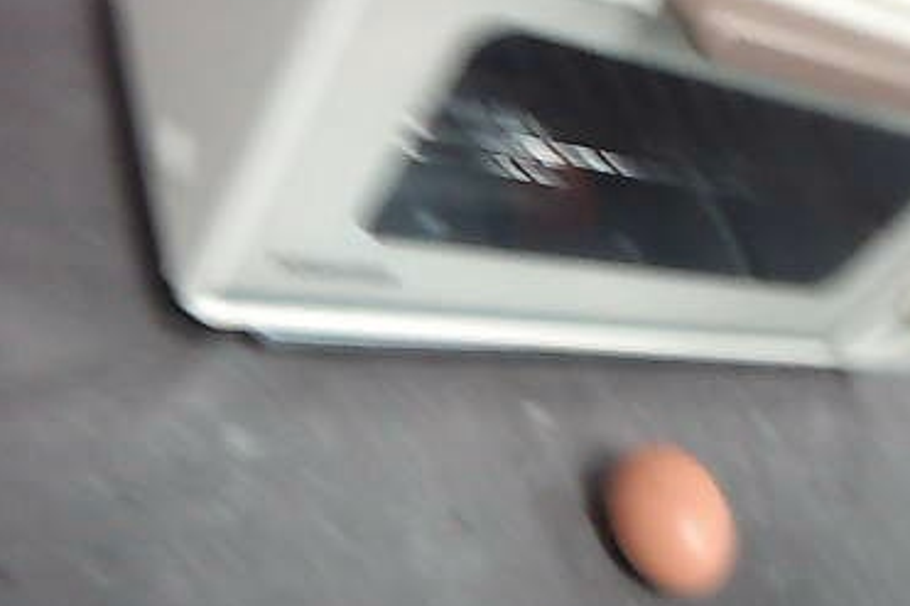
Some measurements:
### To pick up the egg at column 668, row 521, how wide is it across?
45 millimetres or so.

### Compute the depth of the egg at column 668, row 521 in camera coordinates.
Its depth is about 411 millimetres.

